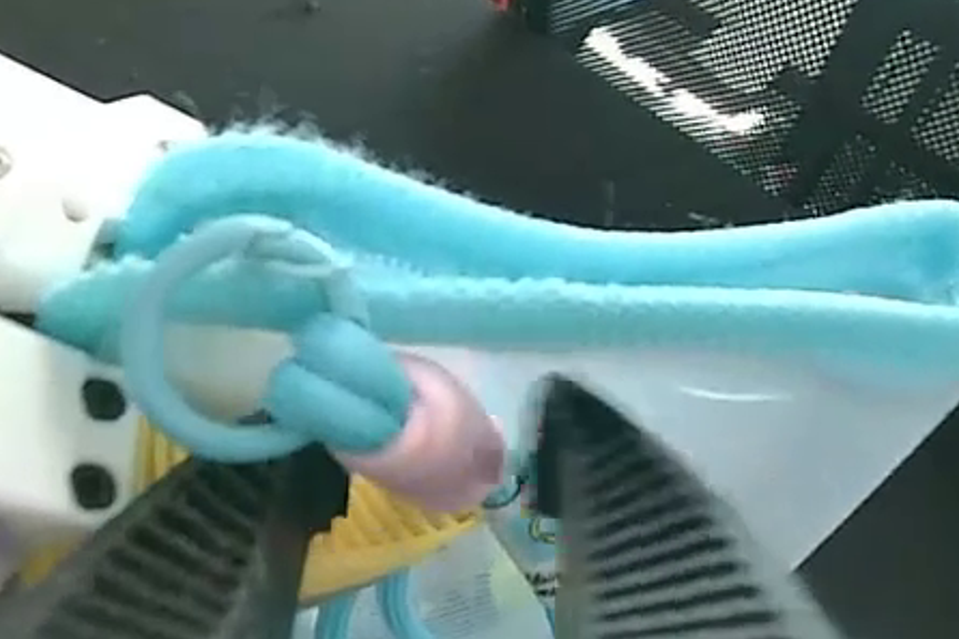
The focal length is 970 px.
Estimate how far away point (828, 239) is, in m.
0.14
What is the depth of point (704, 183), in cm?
50.8
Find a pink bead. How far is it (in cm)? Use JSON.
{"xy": [446, 459], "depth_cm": 11.5}
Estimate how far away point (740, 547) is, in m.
0.10
